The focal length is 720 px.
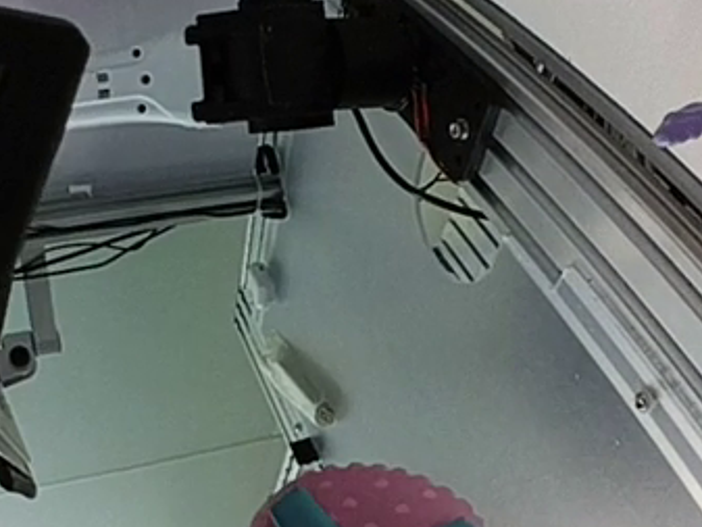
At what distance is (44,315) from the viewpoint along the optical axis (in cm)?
73.4

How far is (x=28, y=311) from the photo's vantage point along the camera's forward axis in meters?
0.724

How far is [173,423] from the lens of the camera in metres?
1.598

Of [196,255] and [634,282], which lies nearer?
[634,282]

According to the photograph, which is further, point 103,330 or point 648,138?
point 103,330

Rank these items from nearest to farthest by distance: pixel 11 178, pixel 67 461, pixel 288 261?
pixel 11 178 → pixel 288 261 → pixel 67 461

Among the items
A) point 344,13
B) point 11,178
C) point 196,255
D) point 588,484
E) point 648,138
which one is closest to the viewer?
point 11,178

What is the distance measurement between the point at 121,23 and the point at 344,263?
290 millimetres

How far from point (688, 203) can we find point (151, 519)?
189.6 centimetres

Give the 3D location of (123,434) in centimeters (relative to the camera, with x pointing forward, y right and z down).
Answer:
(156.0, -51.8, 39.5)

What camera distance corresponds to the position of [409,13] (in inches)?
18.21

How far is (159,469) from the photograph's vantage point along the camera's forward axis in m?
1.727

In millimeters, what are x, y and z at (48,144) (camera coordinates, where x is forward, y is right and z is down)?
(91, -41, -16)

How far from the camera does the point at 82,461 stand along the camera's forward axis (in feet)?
5.145

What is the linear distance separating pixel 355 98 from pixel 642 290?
0.720 feet

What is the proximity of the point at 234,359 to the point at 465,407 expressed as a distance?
3.474 feet

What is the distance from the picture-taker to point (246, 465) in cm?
187.2

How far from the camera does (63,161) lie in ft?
2.100

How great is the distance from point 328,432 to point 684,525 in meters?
0.468

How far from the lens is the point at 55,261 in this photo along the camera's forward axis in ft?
2.287

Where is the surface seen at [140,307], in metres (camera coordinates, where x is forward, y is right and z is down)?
(1.277, -0.386, 0.080)

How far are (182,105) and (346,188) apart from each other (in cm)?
23.7
